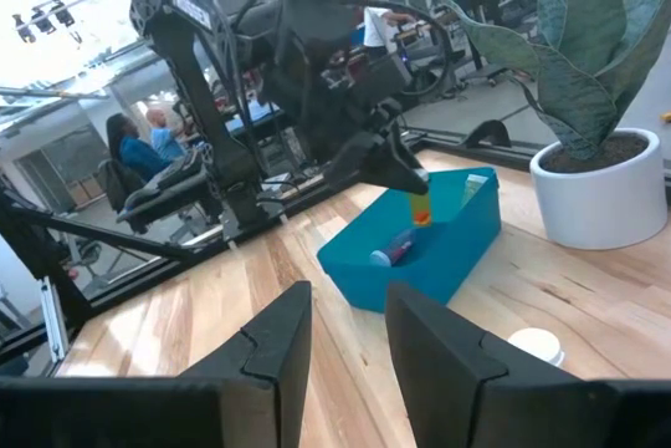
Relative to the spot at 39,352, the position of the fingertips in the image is higher.
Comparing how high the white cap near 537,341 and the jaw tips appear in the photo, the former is lower.
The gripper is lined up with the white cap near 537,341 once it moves 4.6 in to the right and 3.3 in down.
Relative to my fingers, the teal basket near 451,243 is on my right.
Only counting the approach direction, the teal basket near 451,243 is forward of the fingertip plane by 9.4 in.
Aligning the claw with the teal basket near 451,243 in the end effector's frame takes 4.6 in to the right and 3.4 in down.
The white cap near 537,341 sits 8.8 in from the camera.
